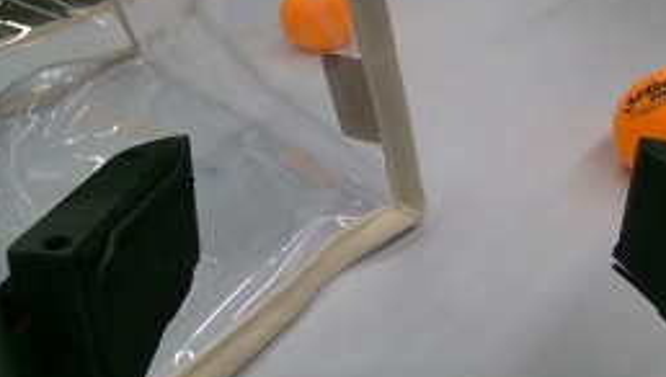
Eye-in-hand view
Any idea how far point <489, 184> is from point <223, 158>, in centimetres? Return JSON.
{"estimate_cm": 11.5}
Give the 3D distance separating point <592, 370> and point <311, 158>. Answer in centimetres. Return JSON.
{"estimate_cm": 13.6}
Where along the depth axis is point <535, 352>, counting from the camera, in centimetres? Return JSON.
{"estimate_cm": 15.5}
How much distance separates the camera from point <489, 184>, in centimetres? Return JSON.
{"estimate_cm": 21.0}
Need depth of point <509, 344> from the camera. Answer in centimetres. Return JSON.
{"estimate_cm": 15.8}
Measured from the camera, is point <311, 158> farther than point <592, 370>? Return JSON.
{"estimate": true}
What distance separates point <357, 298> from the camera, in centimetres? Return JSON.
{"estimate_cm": 18.0}
